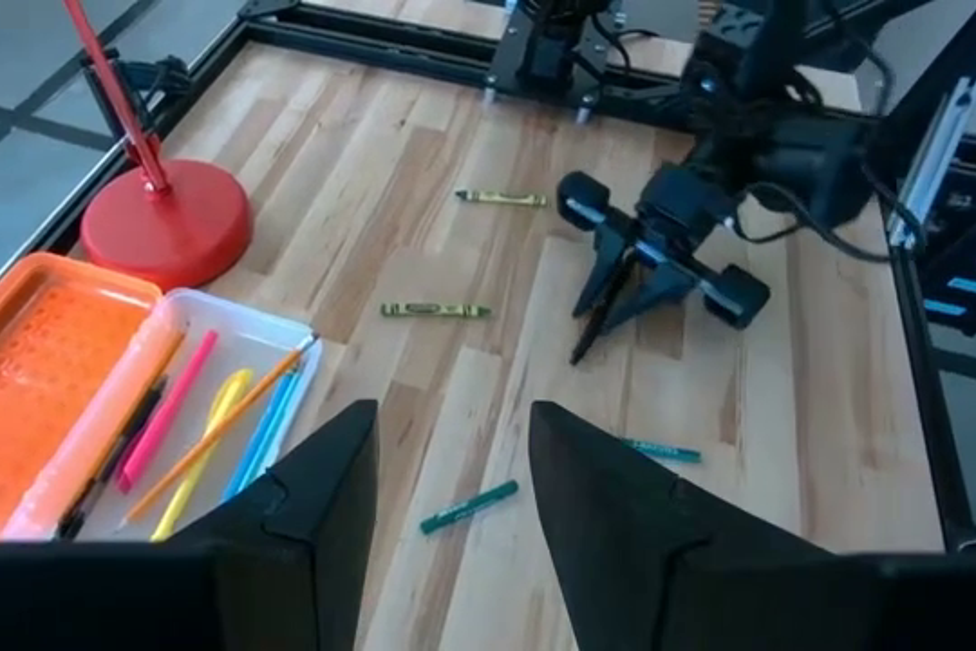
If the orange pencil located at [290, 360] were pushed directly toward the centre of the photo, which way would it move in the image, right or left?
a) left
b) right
b) right
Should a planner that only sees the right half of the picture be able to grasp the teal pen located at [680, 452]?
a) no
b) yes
b) yes
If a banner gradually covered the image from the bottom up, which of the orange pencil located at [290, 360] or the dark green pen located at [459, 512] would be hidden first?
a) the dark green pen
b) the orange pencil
a) the dark green pen
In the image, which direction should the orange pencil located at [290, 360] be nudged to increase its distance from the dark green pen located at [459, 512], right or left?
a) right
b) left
b) left
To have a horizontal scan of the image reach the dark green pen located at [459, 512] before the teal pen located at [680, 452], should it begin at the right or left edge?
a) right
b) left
b) left
